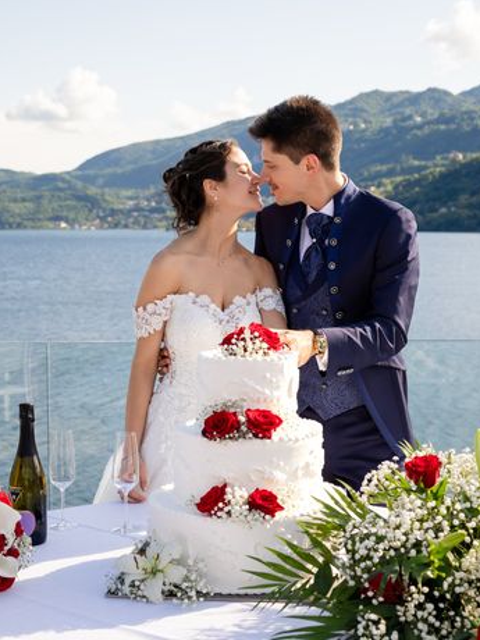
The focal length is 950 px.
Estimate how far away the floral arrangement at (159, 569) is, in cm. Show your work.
Opposite edges: (110, 578), (212, 594)
Physical size ≈ 20.1 cm
Apparent size = √((212 − 110)² + (594 − 578)²) = 103 px
Depth = focal length × physical size ÷ apparent size = 950 × 20.1 ÷ 103 = 185.4 cm
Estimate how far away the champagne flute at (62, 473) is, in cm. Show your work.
Opposite edges: (63, 429), (62, 529)
Physical size ≈ 21.8 cm
Apparent size = √((63 − 62)² + (529 − 429)²) = 100 px
Depth = focal length × physical size ÷ apparent size = 950 × 21.8 ÷ 100 = 207.1 cm
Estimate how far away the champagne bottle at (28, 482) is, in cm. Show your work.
Opposite edges: (32, 405), (32, 545)
Physical size ≈ 32.8 cm
Apparent size = 545 − 405 = 140 px
Depth = focal length × physical size ÷ apparent size = 950 × 32.8 ÷ 140 = 222.6 cm
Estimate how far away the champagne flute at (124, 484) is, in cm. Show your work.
Opposite edges: (131, 437), (124, 535)
Physical size ≈ 21.8 cm
Apparent size = √((131 − 124)² + (535 − 437)²) = 98 px
Depth = focal length × physical size ÷ apparent size = 950 × 21.8 ÷ 98 = 211.3 cm
